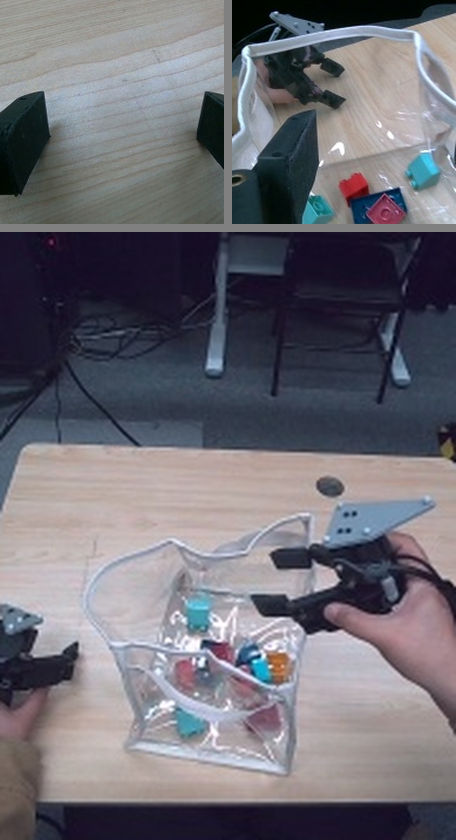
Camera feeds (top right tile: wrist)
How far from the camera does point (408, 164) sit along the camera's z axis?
34.2cm

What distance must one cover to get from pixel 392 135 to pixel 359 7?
3.850ft

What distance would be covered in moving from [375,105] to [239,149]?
0.298m

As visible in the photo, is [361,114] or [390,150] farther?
[361,114]

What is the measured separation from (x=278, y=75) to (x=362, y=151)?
0.532 ft

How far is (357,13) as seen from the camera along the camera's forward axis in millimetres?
1402

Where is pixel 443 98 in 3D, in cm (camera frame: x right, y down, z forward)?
(6.6, -0.9, 16.3)

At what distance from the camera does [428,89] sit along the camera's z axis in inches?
6.83

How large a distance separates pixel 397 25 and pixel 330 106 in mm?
1247

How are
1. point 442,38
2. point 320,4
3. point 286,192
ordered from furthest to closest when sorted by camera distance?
1. point 320,4
2. point 442,38
3. point 286,192

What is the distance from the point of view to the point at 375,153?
1.186ft

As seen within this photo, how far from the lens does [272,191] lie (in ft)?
0.235

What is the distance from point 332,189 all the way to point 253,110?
0.546 ft

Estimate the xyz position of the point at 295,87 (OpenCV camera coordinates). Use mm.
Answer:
(-70, -36, 381)

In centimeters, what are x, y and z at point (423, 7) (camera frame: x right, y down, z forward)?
(48.1, -62.9, 148.8)

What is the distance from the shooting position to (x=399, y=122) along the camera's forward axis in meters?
0.391

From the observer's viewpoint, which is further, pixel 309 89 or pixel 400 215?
pixel 309 89

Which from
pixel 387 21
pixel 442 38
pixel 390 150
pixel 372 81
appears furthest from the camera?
pixel 387 21

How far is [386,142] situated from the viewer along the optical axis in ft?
1.217

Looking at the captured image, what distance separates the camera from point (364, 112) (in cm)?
41.4

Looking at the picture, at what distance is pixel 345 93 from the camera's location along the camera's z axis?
0.446 m

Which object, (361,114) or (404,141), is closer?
(404,141)

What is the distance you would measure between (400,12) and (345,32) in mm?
1341
